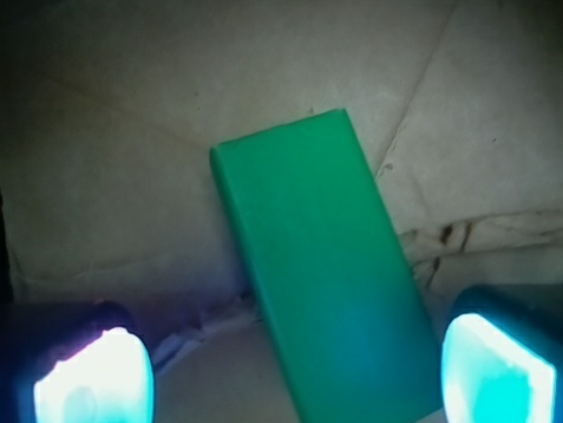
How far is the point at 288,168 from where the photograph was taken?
84mm

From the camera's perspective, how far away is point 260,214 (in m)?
0.083

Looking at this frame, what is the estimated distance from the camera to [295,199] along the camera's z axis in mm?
84

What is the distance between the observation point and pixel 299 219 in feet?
0.274

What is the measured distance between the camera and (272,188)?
8.3 centimetres
